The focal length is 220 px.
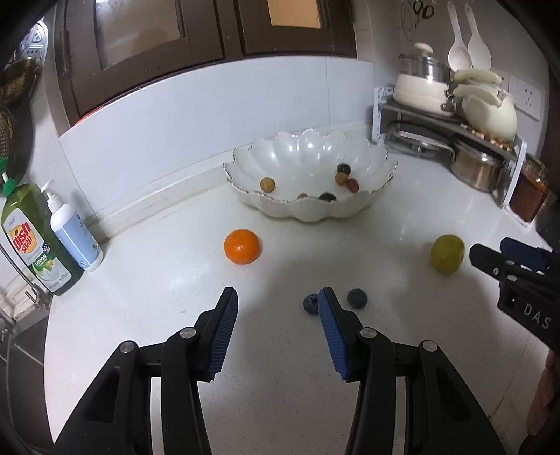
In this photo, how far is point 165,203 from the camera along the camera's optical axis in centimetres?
39.2

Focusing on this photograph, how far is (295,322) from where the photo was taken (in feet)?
0.669

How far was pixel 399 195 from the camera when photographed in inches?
13.25

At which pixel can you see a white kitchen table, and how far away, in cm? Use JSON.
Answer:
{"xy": [147, 291], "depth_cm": 25.1}

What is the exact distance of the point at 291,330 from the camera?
19.8 centimetres

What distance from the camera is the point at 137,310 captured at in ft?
0.748

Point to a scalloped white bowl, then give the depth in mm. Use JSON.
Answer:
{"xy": [311, 210], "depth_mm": 252}

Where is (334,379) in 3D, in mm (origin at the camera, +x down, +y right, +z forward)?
(125, 51, 156)

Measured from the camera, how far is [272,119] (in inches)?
16.27

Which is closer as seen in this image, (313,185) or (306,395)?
(306,395)

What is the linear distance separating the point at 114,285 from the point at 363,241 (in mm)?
378

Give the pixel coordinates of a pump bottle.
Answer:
[71,235]

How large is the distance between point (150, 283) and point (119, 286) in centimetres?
6.6

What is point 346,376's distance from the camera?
0.063 metres

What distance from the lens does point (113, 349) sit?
0.605ft

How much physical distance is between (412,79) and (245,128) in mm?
410

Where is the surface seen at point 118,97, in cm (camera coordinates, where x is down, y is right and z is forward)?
(-28.1, -31.8, 27.2)

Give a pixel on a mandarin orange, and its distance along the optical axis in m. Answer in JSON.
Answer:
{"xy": [242, 246], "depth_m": 0.251}

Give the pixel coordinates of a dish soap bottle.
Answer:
[31,242]

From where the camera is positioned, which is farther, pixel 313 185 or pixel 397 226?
pixel 313 185

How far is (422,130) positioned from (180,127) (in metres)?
0.647

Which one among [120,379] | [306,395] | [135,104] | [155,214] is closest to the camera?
[120,379]
